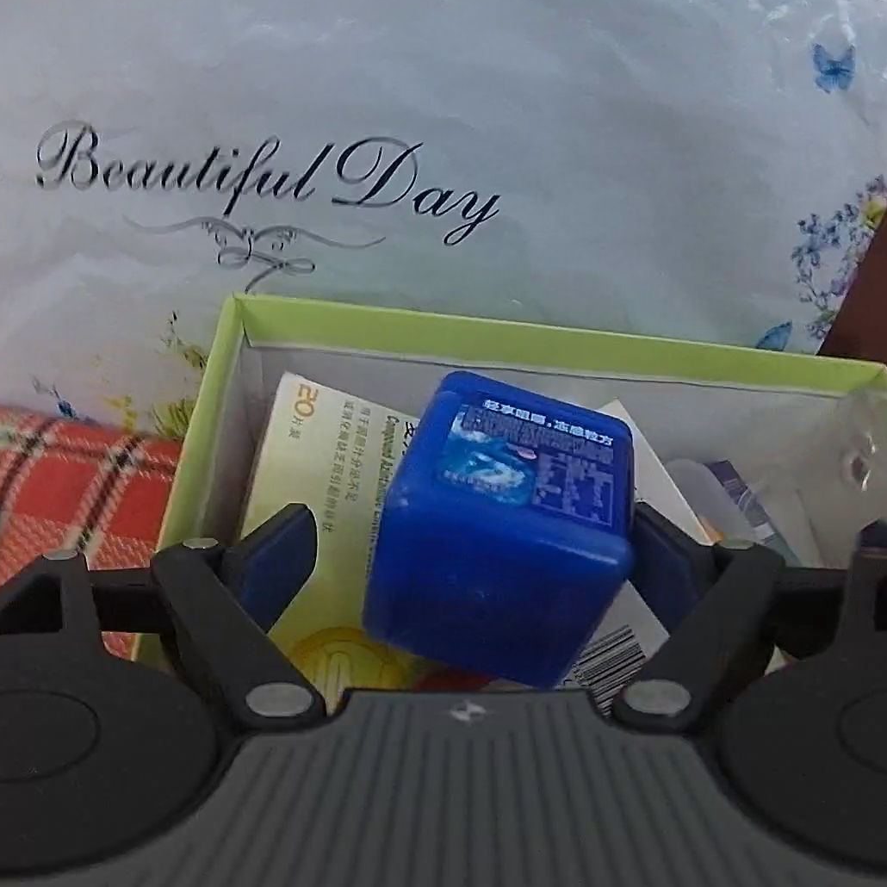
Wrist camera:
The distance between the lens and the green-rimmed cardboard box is 23.1 centimetres.
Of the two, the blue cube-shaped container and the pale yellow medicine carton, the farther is the pale yellow medicine carton.
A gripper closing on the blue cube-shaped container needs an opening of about 5.4 centimetres.
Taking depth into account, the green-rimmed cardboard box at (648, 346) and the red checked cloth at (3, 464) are 28.4 centimetres apart.
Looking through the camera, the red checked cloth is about 23.4 centimetres away.
